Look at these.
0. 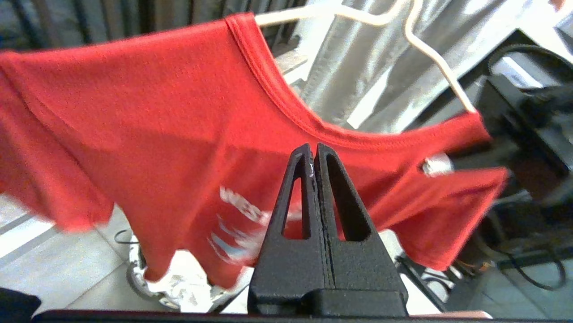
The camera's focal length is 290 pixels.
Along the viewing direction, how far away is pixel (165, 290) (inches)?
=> Roughly 31.2 in.
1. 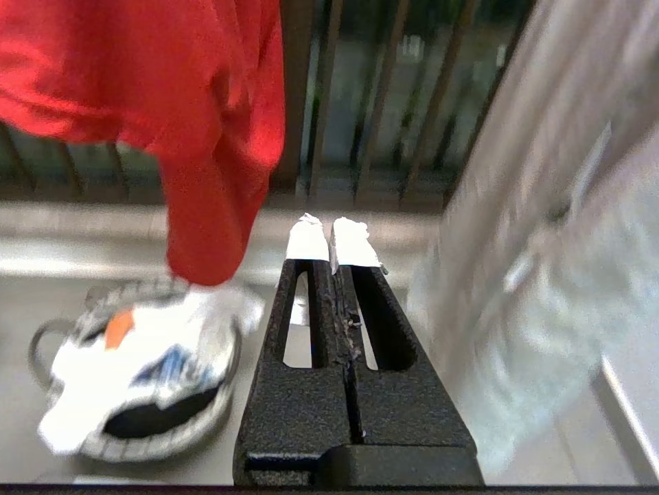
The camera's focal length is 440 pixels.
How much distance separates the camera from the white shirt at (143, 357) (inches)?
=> Roughly 32.7 in.
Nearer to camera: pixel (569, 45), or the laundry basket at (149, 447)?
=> Pixel (569, 45).
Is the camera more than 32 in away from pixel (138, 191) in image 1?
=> Yes.
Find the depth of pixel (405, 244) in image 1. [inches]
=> Roughly 48.3 in.
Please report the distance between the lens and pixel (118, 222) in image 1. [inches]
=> Roughly 44.7 in.
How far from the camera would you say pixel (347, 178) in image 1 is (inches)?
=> Roughly 47.9 in.
